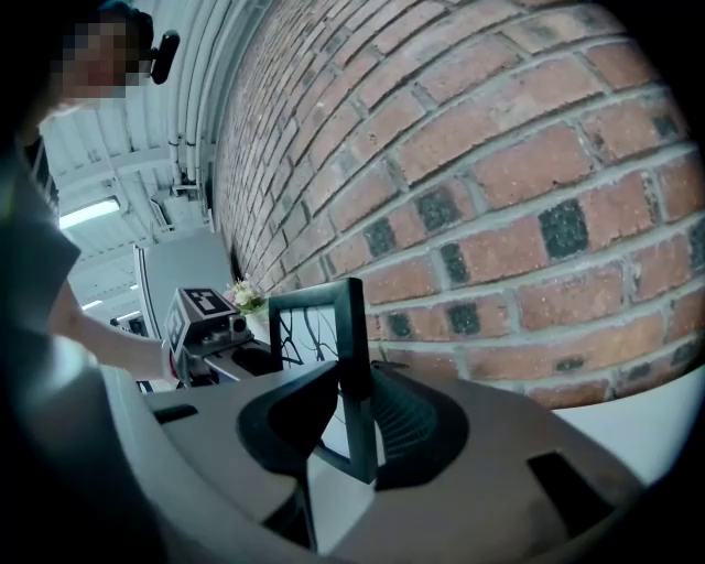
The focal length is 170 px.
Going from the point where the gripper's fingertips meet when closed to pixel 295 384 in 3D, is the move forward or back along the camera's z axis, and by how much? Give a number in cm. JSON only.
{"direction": "back", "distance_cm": 3.9}

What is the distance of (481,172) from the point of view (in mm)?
109

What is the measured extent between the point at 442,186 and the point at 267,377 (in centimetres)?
20.2

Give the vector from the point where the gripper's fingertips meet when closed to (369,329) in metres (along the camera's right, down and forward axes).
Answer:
(0.034, 0.033, 0.154)

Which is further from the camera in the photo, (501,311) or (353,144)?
(353,144)

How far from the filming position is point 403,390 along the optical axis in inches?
2.68

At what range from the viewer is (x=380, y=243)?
206 millimetres

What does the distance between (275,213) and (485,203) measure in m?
0.430

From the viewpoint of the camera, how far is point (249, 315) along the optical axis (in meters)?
0.499

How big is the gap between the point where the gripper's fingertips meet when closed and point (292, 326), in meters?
0.055

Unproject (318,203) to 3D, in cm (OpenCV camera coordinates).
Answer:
(-5.7, -12.6, 26.5)

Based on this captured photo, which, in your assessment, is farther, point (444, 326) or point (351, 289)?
point (444, 326)

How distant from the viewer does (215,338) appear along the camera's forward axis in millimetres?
159

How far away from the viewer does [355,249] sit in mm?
237

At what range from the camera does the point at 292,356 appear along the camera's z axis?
135mm

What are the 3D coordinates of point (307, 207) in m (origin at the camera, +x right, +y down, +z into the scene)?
(-0.084, -0.130, 0.291)

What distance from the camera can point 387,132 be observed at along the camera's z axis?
0.154 m

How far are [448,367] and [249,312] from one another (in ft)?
1.827

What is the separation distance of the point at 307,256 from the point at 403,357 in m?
0.256

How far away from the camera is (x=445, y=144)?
121 mm

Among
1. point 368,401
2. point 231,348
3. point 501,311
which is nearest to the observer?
point 368,401

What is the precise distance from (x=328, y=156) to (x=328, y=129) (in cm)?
4.7

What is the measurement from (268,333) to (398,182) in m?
0.572

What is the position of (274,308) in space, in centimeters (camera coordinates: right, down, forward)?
(-7.4, 3.0, 14.7)

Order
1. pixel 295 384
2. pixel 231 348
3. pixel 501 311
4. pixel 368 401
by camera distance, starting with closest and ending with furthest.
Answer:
pixel 295 384 → pixel 368 401 → pixel 501 311 → pixel 231 348

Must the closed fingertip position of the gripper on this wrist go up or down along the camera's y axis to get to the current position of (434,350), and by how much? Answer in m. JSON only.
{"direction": "down", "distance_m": 0.040}
